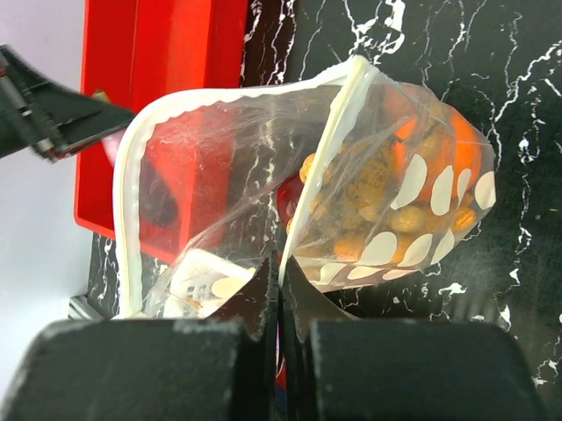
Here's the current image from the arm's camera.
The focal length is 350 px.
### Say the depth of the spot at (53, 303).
73.8 centimetres

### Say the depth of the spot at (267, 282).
10.7 centimetres

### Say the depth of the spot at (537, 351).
26.8 centimetres

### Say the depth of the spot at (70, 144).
32.8 centimetres

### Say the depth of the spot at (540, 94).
26.3 centimetres

